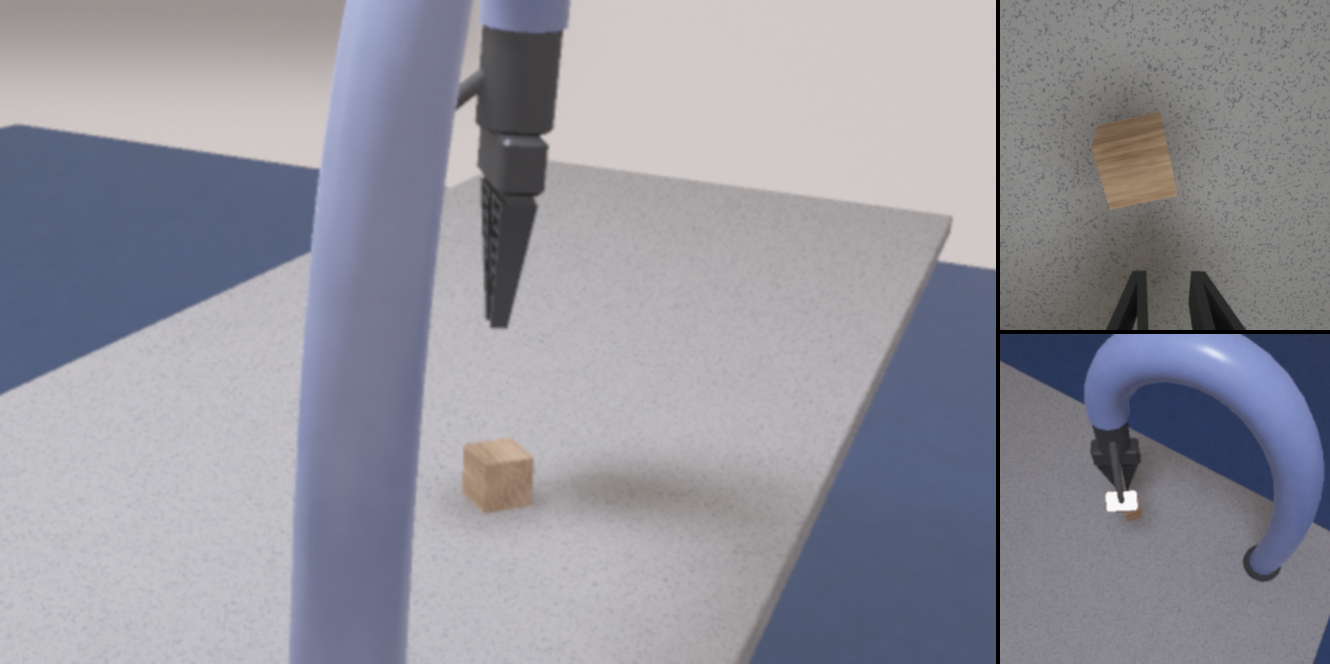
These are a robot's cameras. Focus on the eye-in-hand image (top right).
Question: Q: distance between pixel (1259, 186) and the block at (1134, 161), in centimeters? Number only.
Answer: 10.8

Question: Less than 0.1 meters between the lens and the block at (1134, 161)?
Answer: Nope.

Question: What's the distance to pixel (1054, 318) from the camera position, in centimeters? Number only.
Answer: 30.7

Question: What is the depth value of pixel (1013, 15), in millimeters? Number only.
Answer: 215

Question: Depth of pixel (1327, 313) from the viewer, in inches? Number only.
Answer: 12.8

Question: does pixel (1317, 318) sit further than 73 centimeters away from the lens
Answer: Nope.

